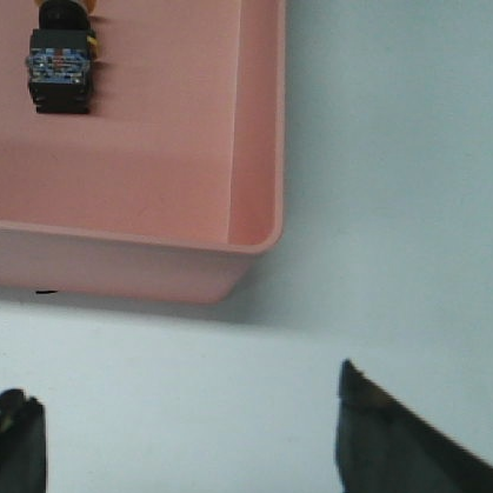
To point right at the pink bin at pixel (257, 177), I need to shift 3.4 centimetres right and 1.5 centimetres up.
For the fingertips to be even with the pink bin at pixel (257, 177), the arm must advance 17.8 centimetres.
The camera's distance to the button at pixel (64, 61) comes out to 34.2 centimetres.
